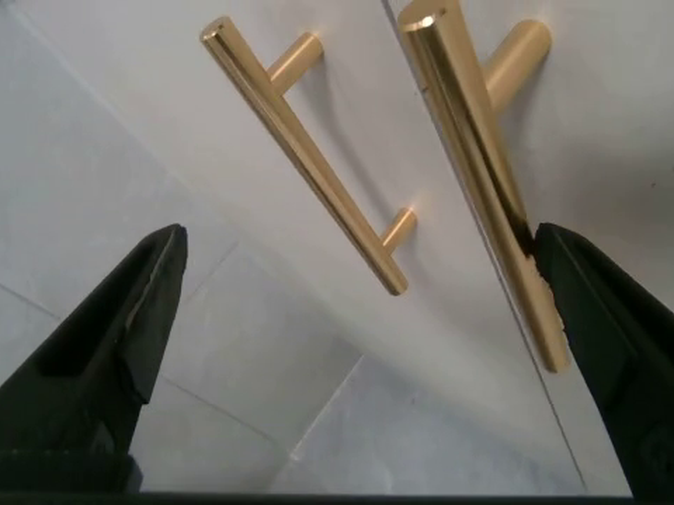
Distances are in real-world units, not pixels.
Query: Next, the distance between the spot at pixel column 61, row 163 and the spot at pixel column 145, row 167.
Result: About 8.1cm.
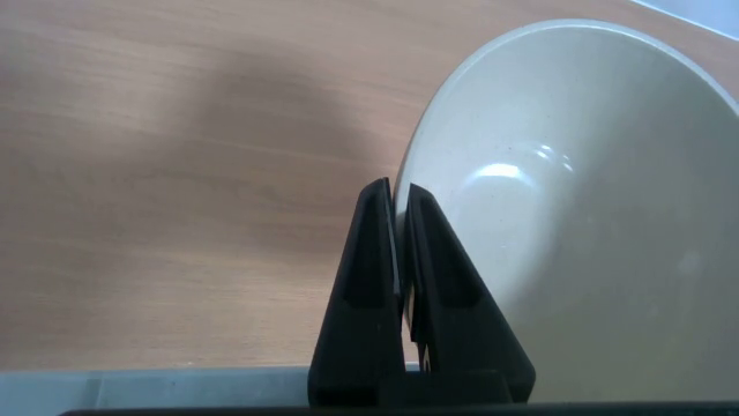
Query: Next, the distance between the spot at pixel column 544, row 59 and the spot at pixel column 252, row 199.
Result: About 16.4cm.
